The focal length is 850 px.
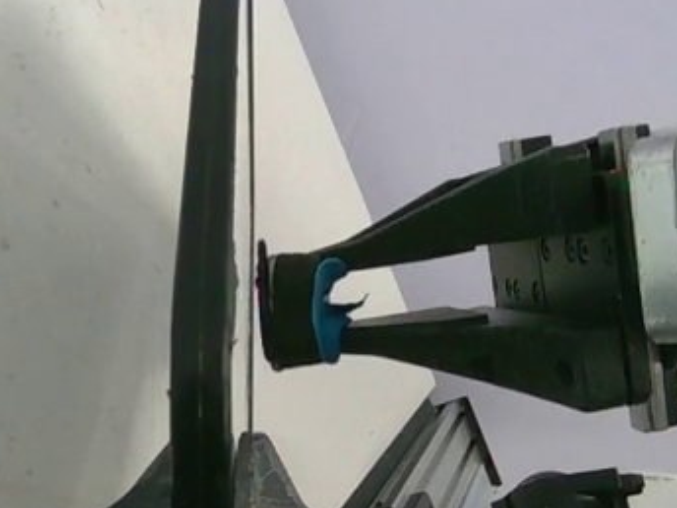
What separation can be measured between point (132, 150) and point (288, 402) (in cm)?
16.8

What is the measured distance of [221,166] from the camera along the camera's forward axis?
0.332 ft

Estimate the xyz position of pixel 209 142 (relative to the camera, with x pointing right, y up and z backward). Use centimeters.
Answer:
(-1.6, 1.3, -10.4)

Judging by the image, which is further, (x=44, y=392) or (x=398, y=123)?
(x=398, y=123)

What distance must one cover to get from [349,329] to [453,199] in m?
0.056

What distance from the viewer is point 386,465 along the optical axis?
595mm

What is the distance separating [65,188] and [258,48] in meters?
0.325

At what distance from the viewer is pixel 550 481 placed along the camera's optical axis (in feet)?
1.613

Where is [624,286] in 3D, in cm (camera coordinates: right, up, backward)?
(7.3, -0.9, -22.6)

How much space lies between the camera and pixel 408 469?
628mm

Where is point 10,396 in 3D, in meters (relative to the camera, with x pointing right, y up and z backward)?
(-0.117, -0.050, -0.291)

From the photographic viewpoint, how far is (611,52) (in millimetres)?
728

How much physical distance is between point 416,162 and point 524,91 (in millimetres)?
107

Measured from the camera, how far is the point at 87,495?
308mm

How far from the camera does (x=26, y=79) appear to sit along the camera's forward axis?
14.70 inches

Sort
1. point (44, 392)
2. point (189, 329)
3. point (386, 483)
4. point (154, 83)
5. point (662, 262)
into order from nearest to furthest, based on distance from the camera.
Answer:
point (189, 329) → point (662, 262) → point (44, 392) → point (154, 83) → point (386, 483)

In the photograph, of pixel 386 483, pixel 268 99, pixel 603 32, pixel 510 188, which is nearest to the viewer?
pixel 510 188

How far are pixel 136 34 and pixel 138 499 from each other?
0.425 metres

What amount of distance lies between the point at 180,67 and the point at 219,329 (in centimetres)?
45.9

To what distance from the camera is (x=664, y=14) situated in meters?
0.713

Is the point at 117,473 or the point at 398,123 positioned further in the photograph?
the point at 398,123

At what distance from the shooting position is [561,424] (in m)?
0.796

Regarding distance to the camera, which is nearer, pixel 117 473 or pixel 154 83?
pixel 117 473
